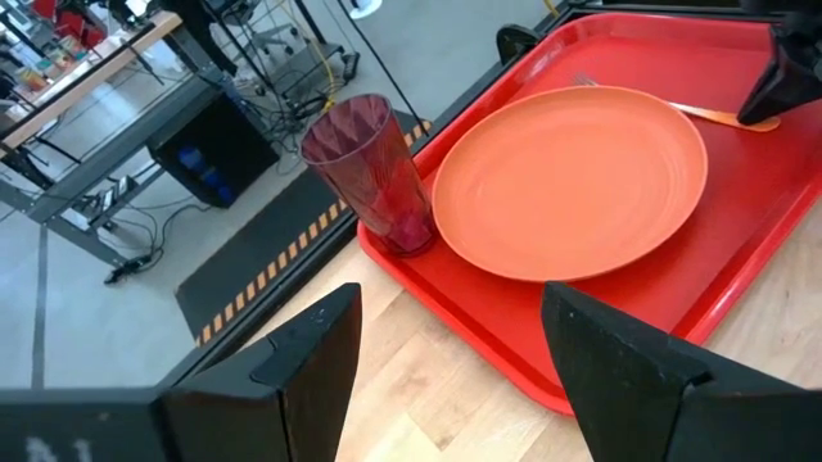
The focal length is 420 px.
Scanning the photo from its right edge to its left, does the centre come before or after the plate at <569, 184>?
after

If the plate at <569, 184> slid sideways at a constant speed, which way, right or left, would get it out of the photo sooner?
right

